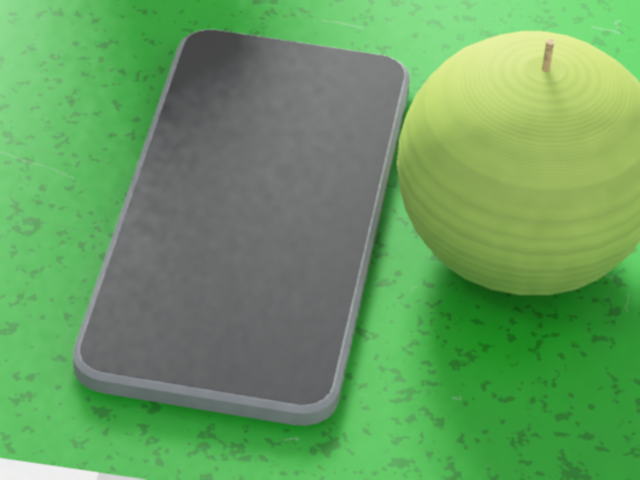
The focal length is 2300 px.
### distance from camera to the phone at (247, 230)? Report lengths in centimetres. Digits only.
68.5

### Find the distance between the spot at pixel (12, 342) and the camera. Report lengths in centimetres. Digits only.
65.9

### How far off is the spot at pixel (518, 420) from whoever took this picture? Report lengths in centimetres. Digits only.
64.8

